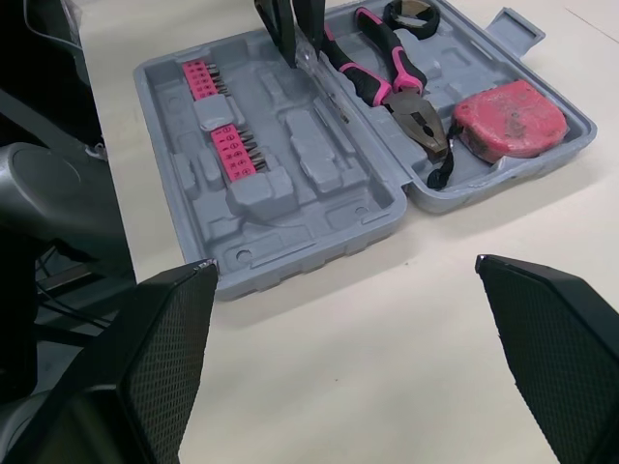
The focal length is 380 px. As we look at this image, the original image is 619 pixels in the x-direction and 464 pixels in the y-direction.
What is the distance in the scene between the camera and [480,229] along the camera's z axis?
20.9 cm

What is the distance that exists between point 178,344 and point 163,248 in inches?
6.07

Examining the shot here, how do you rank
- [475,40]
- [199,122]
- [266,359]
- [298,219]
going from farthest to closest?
[475,40] > [199,122] > [298,219] > [266,359]

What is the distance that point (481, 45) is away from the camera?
10.96 inches

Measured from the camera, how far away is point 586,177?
0.225 metres

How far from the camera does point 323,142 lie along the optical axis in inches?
9.30

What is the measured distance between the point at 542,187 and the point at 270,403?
194 millimetres

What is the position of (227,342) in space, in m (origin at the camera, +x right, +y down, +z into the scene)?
(-0.042, 0.053, 0.183)

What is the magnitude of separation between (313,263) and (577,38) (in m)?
0.298

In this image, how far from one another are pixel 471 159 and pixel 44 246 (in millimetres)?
372

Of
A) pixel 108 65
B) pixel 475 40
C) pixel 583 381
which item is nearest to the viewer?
pixel 583 381

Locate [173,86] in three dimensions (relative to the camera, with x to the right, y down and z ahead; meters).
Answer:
(-0.106, -0.110, 0.281)

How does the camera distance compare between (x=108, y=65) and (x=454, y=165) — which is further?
(x=108, y=65)

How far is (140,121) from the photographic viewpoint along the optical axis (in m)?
0.278

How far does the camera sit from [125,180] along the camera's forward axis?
24.6 centimetres

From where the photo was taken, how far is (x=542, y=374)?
7.5 cm

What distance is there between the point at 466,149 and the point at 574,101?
0.098 meters

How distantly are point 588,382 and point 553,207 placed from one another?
0.594 ft

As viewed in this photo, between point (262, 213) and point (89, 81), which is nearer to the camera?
point (262, 213)

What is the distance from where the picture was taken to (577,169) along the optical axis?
8.98 inches

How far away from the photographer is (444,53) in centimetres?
28.5

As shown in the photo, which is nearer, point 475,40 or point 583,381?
point 583,381

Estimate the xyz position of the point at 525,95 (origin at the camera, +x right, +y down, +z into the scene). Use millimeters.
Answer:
(136, -89, 241)
